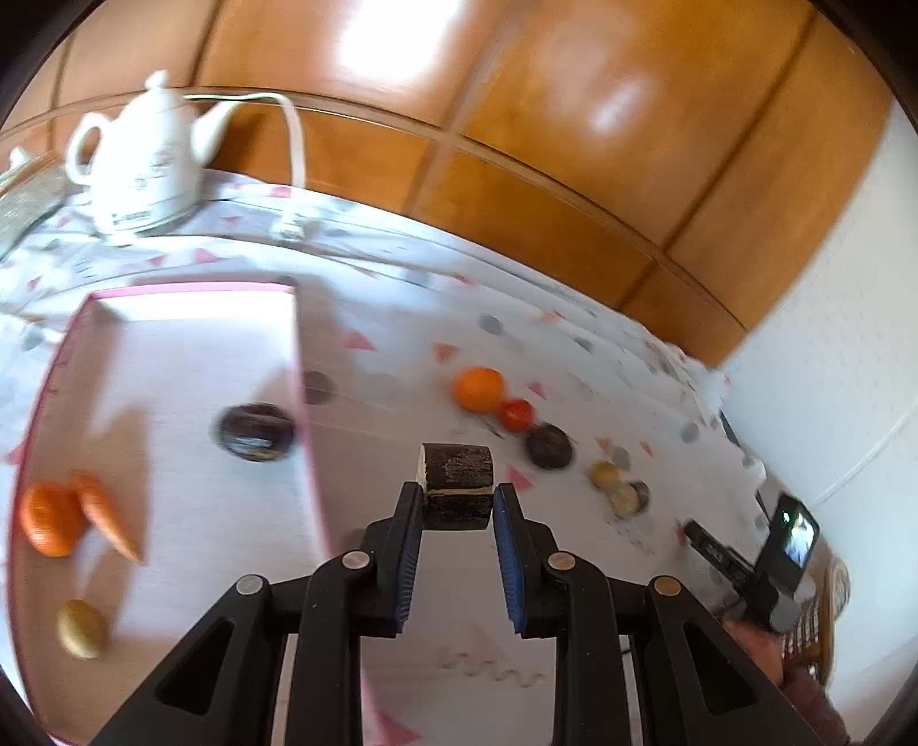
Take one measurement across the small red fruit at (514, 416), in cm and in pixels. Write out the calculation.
Physical size: about 3.2 cm
Edges: (497, 416), (535, 416)
Size in pixels = 535 - 497 = 38 px
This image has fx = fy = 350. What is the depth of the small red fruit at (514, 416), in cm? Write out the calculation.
Depth = focal length * physical size / size in pixels = 350 * 3.2 / 38 = 29.5 cm
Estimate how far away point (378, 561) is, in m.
0.07
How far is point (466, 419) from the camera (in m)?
0.28
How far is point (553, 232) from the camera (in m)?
0.46
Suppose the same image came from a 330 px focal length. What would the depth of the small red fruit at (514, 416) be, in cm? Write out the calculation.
Depth = focal length * physical size / size in pixels = 330 * 3.2 / 38 = 27.8 cm
